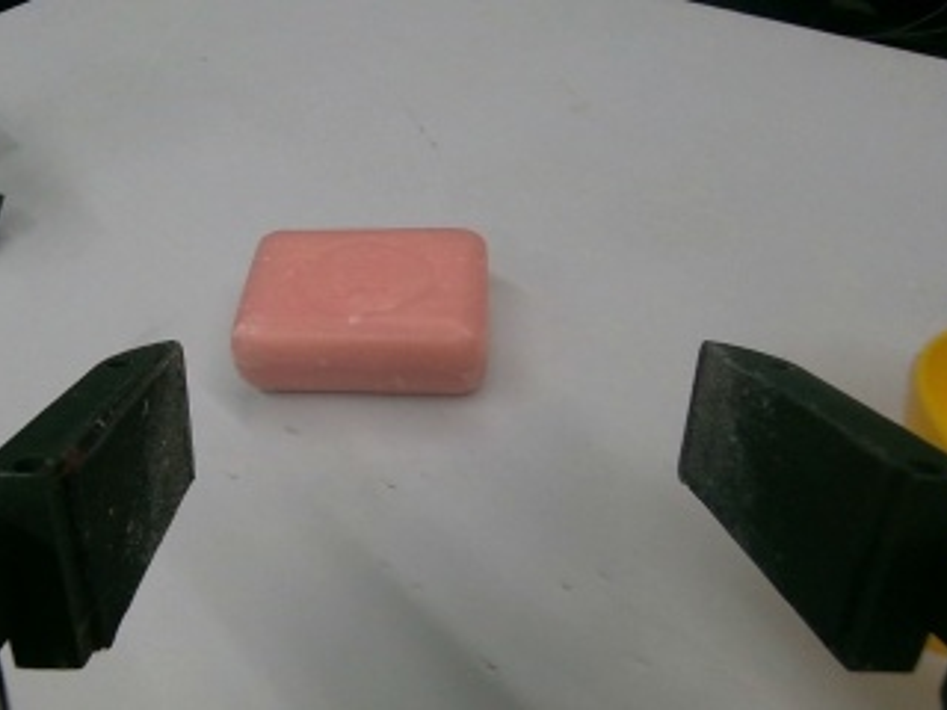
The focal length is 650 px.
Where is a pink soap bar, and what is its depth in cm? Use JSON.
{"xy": [365, 300], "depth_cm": 19.2}
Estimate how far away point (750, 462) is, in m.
0.087
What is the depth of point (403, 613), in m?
0.163
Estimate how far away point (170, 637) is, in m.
0.164
